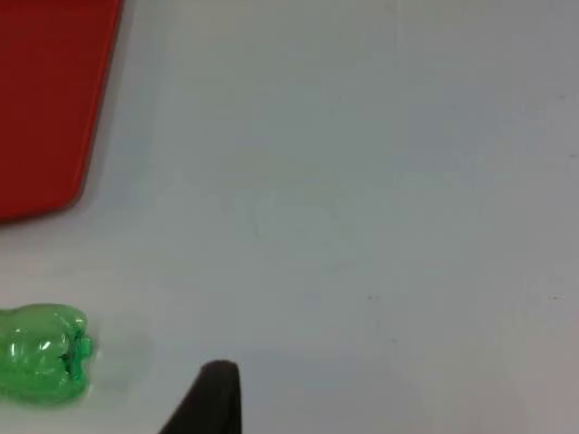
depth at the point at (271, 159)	0.55 metres
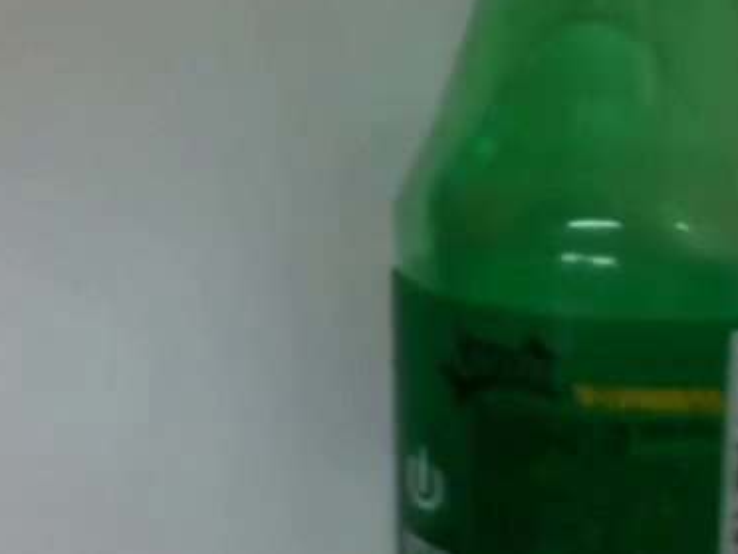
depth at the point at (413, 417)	0.17 metres
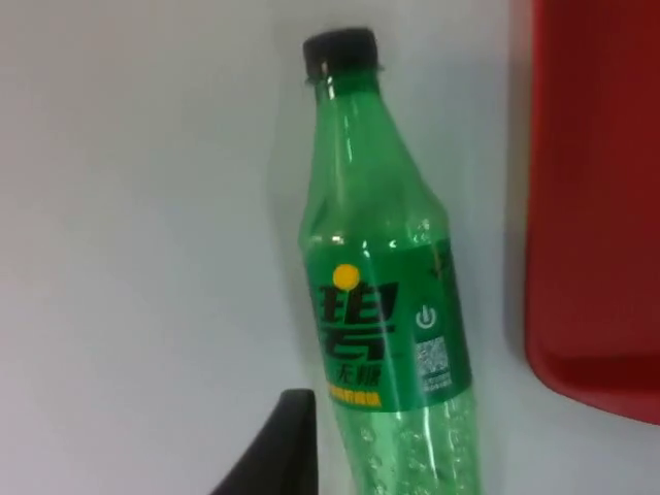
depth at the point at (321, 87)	0.25 metres
